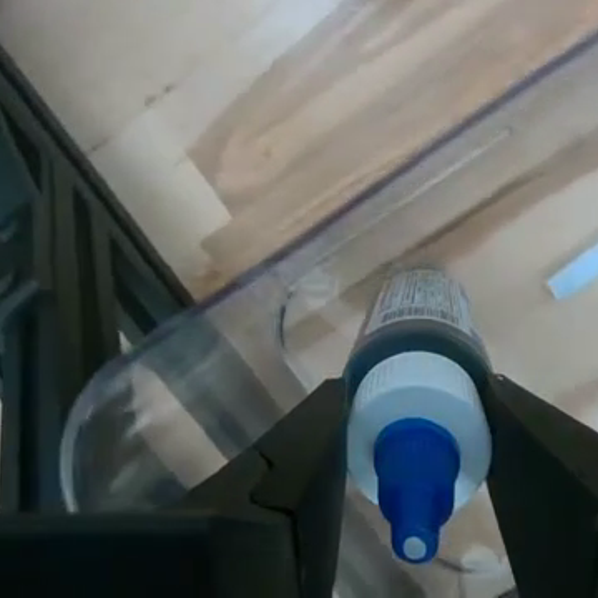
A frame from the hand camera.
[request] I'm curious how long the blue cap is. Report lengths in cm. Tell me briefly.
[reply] Measured end to end, the blue cap is approximately 2.2 cm.
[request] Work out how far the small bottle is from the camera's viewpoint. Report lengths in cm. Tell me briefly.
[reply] Measured from the camera, the small bottle is 9.7 cm away.
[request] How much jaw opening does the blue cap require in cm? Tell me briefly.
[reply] From the image, the width of the blue cap is estimated at 1.2 cm.
